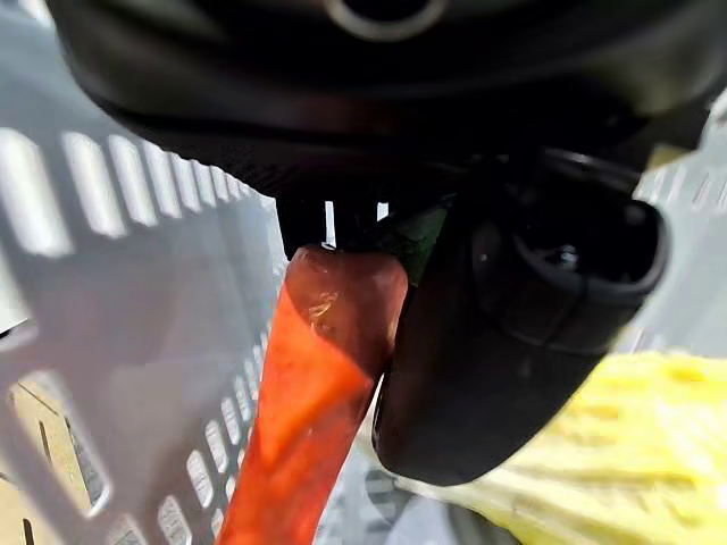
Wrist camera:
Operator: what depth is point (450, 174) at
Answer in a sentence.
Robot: Along the camera's viewing axis, point (450, 174) is 61mm out.
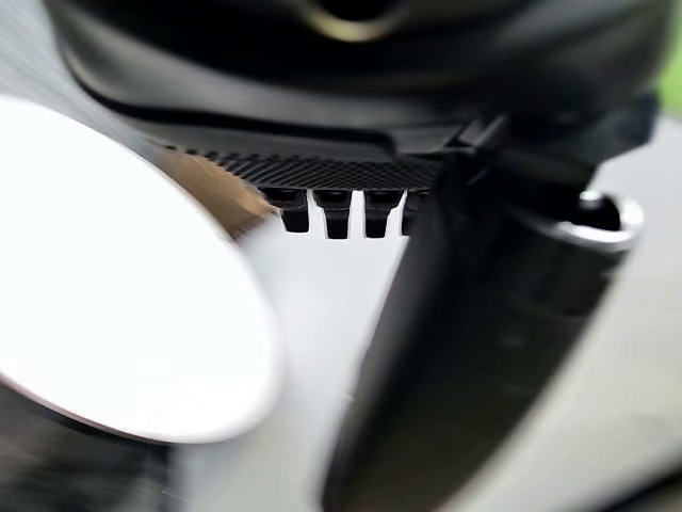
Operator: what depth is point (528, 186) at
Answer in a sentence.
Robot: Along the camera's viewing axis, point (528, 186) is 61mm out.
